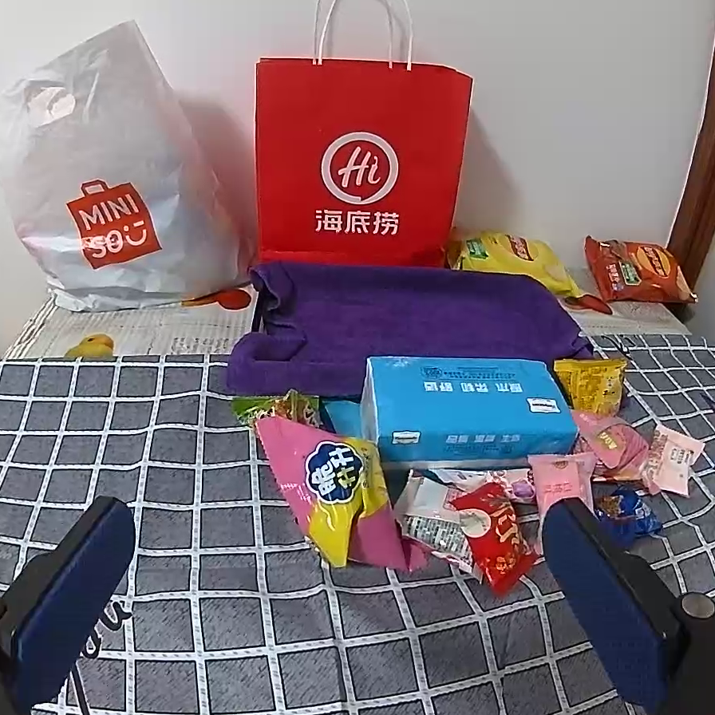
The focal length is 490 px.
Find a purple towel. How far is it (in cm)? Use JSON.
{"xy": [324, 320], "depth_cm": 52.9}
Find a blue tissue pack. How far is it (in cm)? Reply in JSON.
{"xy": [466, 413], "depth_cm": 33.7}
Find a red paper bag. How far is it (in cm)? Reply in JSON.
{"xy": [359, 144], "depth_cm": 48.7}
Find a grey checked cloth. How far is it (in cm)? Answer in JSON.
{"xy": [262, 694], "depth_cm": 22.0}
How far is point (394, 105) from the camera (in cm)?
45.9
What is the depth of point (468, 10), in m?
0.477
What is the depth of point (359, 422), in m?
0.406
